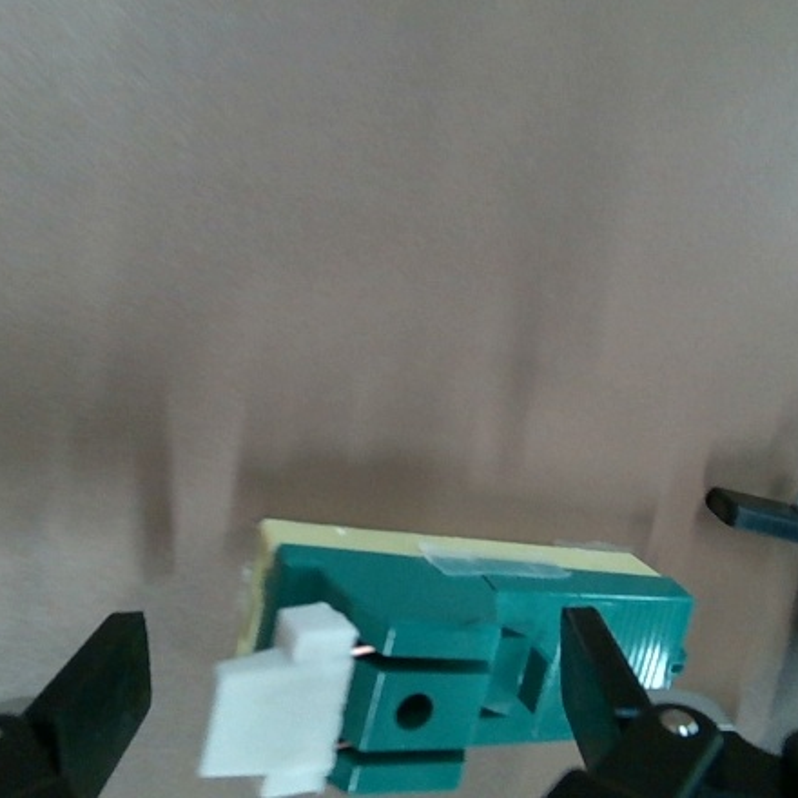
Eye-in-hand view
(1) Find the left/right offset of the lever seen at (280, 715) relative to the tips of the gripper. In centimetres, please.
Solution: About 1.3 cm left.
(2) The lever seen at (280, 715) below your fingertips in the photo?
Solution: Yes.
